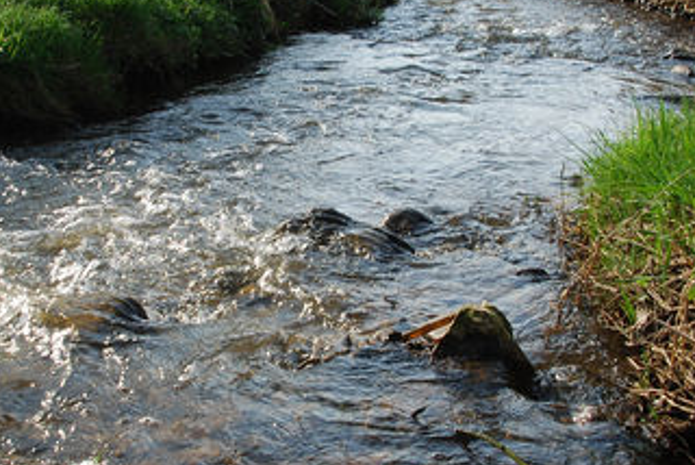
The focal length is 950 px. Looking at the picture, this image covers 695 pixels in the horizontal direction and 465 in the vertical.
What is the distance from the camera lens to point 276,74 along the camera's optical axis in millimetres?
9130

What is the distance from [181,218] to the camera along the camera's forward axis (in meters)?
5.13

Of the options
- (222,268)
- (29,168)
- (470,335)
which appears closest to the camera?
(470,335)

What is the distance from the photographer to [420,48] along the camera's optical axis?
34.9 ft

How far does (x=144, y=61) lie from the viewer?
813 cm

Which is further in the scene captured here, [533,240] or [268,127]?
[268,127]

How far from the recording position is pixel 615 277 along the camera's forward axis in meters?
4.12

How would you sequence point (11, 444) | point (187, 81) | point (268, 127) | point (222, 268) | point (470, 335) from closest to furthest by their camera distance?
1. point (11, 444)
2. point (470, 335)
3. point (222, 268)
4. point (268, 127)
5. point (187, 81)

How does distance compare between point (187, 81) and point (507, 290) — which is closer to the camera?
point (507, 290)

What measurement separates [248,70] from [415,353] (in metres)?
5.99

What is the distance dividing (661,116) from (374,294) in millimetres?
1724

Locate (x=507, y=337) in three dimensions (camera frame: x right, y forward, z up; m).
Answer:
(0.61, 3.76, -0.40)

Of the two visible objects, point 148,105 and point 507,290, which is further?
point 148,105

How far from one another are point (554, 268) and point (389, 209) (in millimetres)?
1134

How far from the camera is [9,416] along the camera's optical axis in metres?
3.13

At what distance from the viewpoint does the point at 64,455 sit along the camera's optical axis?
2954 mm

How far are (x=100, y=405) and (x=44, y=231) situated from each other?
5.91 ft

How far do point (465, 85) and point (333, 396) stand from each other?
19.1 ft

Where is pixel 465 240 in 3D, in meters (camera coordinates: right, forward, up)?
(0.62, 5.12, -0.04)

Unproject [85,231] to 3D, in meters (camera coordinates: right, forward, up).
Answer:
(-1.36, 4.85, 0.01)

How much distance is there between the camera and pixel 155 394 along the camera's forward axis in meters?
3.38

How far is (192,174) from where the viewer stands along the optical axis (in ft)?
19.3

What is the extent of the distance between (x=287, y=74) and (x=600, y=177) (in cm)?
489
